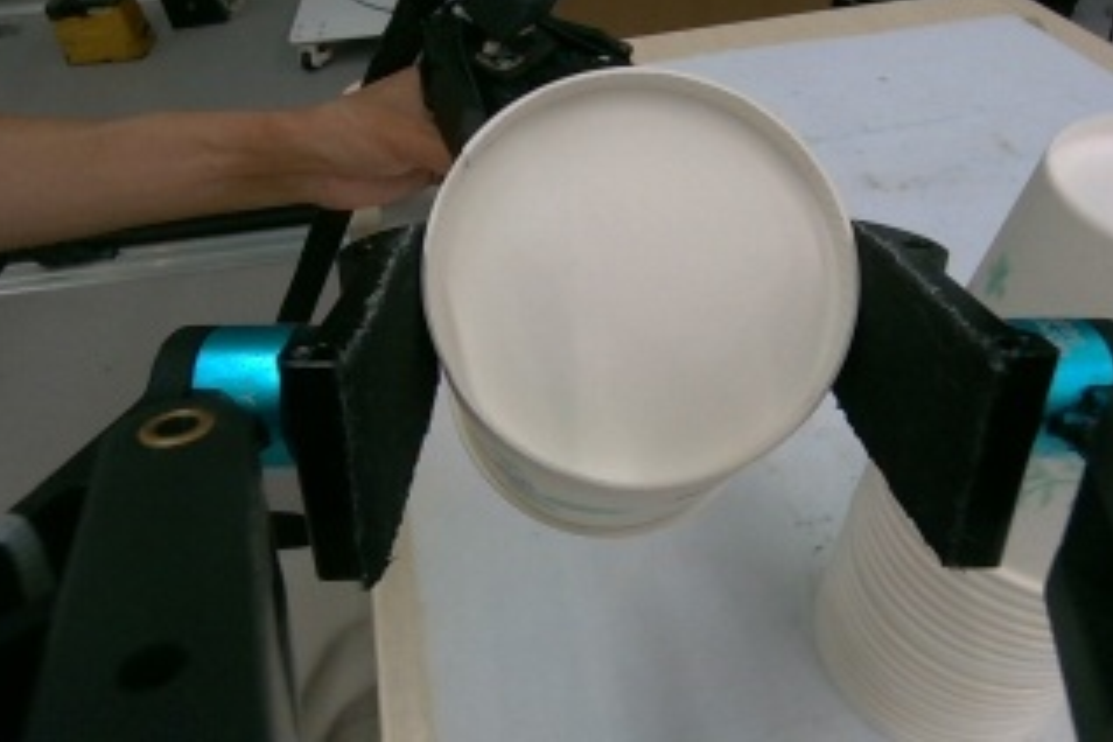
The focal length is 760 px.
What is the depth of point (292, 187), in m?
0.375
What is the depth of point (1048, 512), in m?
0.145
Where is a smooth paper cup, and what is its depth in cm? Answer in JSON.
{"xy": [642, 257], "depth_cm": 9.8}
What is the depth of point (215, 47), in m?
2.015
